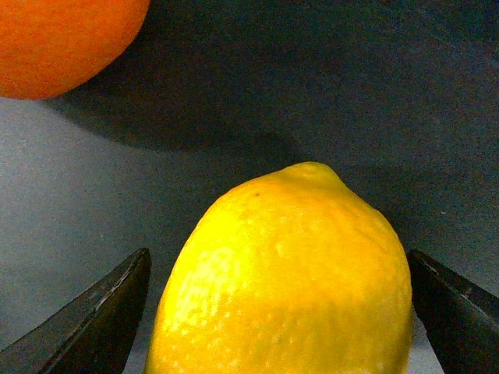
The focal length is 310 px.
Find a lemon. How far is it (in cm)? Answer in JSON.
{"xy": [284, 273], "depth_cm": 6.3}
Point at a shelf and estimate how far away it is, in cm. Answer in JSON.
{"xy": [351, 102], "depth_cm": 12.1}
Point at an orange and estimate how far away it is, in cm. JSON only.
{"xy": [63, 40], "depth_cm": 8.0}
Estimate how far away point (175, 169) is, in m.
0.123
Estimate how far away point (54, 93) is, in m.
0.102
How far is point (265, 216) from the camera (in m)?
0.068
